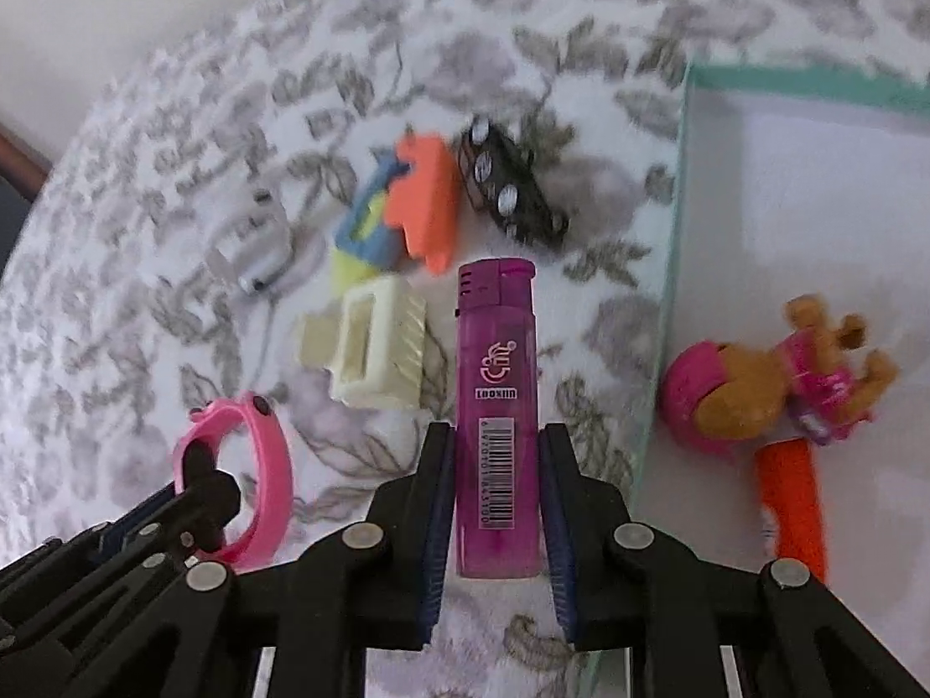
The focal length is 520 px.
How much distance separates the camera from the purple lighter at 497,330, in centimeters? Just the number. 13.2
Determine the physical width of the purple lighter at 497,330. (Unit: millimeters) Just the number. 19
